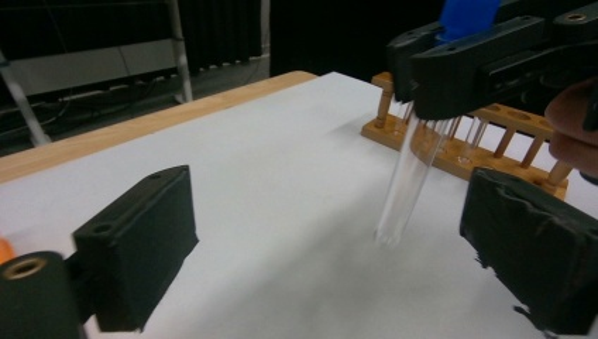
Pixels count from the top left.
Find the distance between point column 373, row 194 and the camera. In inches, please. roughly 13.1 inches
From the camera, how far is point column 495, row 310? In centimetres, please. roughly 23.1 centimetres
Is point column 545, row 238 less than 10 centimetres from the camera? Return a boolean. true
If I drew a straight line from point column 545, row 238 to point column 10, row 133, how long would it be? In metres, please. roughly 2.063 metres
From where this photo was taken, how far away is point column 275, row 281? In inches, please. roughly 9.5 inches
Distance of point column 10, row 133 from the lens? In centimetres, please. roughly 149.7 centimetres
